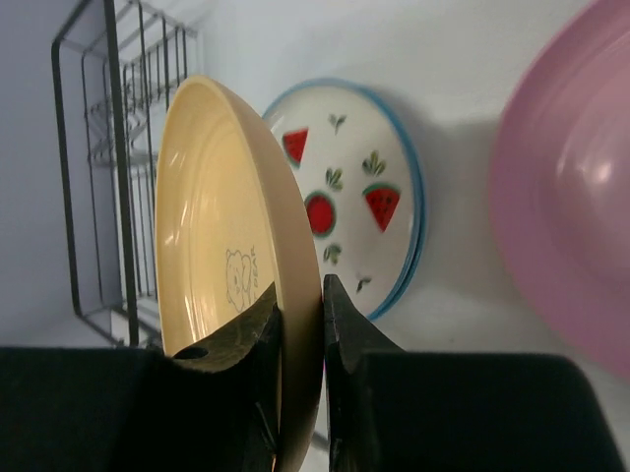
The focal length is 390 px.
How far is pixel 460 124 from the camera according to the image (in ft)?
0.841

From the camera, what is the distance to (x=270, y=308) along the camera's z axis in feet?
0.343

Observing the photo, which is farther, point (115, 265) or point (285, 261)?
point (115, 265)

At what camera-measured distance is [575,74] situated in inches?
7.87

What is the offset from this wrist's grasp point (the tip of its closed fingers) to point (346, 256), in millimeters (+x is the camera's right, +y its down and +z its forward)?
(24, 0, 176)

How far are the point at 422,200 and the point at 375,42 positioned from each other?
0.447 ft

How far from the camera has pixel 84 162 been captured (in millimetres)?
744

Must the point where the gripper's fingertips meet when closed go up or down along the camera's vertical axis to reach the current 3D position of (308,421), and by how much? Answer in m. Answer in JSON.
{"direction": "down", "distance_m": 0.035}

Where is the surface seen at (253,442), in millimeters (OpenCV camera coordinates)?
(-13, 38, 70)

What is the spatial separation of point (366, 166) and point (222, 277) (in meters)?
0.141

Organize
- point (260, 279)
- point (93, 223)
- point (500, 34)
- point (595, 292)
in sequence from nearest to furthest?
point (260, 279), point (595, 292), point (500, 34), point (93, 223)

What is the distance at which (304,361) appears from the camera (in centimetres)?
10.8

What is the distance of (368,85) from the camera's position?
30.6cm

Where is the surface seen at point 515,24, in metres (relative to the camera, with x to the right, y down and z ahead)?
(0.114, -0.125, 0.228)

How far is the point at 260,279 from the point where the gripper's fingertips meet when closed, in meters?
0.041

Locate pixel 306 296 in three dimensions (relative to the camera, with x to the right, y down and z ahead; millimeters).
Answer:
(-5, 18, 113)

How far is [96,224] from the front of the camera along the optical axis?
2.526 ft

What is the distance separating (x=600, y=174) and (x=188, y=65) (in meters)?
0.486

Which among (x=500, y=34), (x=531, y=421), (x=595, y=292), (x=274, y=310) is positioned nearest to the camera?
(x=531, y=421)

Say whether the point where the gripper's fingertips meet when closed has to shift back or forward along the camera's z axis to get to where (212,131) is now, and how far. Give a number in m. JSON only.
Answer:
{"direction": "forward", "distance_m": 0.052}

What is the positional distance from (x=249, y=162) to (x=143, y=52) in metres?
0.517

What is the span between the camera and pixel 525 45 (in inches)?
8.86

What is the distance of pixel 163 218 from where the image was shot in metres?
0.250

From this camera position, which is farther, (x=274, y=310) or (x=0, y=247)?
(x=0, y=247)

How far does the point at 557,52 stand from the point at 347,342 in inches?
7.90

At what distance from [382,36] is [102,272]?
2.414ft

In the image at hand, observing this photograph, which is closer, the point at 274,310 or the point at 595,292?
the point at 274,310
